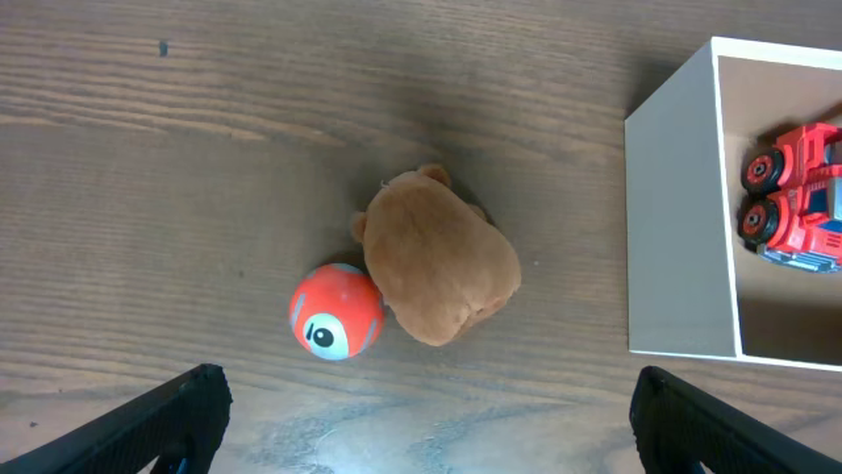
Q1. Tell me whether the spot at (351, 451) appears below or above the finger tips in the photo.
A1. below

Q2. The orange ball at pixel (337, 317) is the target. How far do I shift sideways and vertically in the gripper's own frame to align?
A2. 49mm left and 77mm down

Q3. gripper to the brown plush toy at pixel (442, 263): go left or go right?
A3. right

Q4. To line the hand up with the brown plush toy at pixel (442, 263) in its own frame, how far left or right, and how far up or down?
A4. 10mm right and 40mm down

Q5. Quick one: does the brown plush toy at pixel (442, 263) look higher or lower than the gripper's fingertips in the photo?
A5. higher

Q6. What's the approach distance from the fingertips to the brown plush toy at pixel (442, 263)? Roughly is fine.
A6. 127mm

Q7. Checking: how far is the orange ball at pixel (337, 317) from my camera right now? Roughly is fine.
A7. 245mm

